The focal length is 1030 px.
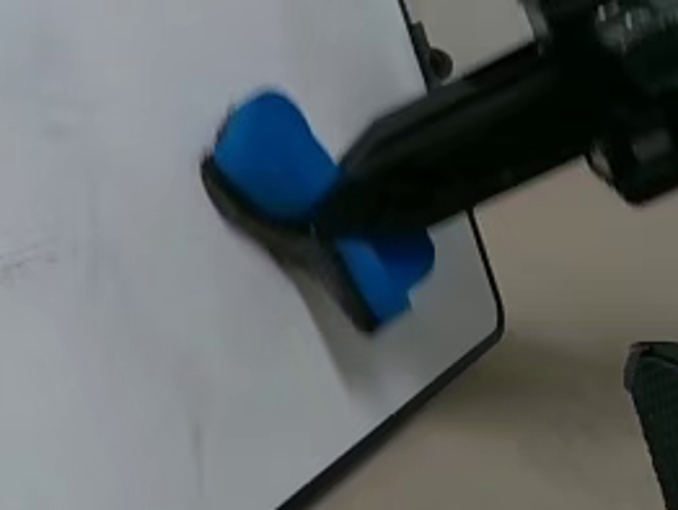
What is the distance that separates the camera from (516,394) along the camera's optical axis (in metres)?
0.348

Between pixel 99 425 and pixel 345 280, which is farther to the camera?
pixel 345 280

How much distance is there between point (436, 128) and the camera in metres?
0.248

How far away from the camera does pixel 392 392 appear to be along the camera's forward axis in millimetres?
309

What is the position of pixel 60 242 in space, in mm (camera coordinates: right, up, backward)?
(-58, 3, -210)

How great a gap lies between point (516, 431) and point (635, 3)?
0.140 m

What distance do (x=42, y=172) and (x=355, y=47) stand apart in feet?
0.486

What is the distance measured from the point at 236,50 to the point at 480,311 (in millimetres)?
142

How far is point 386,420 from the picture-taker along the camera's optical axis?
303 millimetres

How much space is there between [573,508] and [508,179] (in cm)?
9.3

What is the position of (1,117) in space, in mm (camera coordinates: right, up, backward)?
(-69, 28, -202)

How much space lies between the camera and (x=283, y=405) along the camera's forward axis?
263mm

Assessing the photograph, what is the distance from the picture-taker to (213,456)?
0.771 ft

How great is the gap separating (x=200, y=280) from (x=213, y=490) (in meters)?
0.050

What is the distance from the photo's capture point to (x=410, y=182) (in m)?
0.250

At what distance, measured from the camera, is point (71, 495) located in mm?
197

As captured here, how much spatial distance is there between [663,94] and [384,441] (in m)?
0.123

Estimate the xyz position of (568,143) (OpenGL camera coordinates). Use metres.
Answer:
(0.052, 0.026, -0.249)

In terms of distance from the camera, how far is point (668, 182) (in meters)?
0.256
